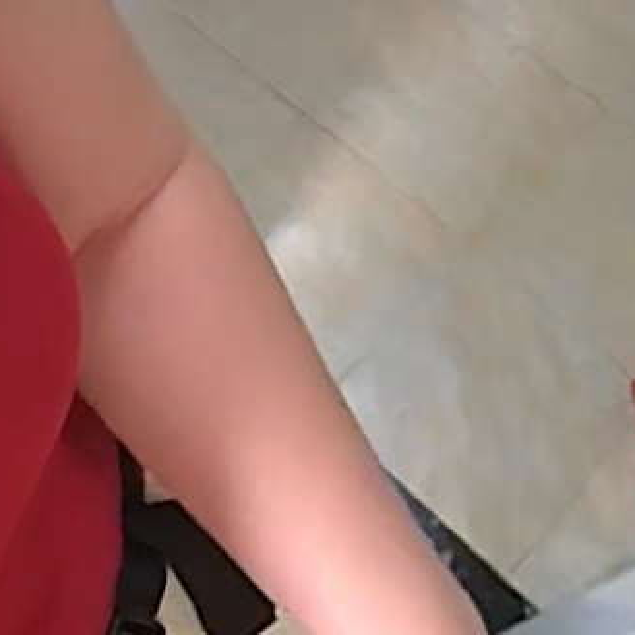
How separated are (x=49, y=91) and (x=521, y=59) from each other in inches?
52.39

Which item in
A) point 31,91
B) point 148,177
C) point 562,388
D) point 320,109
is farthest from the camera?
point 320,109

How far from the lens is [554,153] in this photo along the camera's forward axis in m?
1.48

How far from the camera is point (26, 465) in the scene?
0.868 ft

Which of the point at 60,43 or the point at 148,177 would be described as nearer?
the point at 60,43

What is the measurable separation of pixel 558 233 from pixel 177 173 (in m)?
1.15

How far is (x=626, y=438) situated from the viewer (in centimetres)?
134.0

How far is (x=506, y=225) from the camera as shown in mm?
1447

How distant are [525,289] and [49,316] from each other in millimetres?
1189

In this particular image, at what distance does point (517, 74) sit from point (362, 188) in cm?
27.4

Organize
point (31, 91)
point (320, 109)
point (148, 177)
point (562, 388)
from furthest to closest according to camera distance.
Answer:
point (320, 109) > point (562, 388) > point (148, 177) > point (31, 91)

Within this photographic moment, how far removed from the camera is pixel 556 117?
1.49 m

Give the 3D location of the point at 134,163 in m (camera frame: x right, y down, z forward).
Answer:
(-0.053, -0.044, 0.318)

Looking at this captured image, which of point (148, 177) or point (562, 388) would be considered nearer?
point (148, 177)

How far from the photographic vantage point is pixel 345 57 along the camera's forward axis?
1.53m

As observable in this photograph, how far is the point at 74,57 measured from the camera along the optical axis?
0.923 ft

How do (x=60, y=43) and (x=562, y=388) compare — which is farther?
(x=562, y=388)

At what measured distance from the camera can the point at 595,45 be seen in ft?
5.00

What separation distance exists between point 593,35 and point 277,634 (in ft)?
2.93

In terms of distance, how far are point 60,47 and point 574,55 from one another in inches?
53.06

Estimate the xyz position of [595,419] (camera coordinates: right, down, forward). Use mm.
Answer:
(331, 119, 1353)

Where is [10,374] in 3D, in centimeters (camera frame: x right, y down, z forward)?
(-6.8, 1.2, 24.8)

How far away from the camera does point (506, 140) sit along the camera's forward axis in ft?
4.88
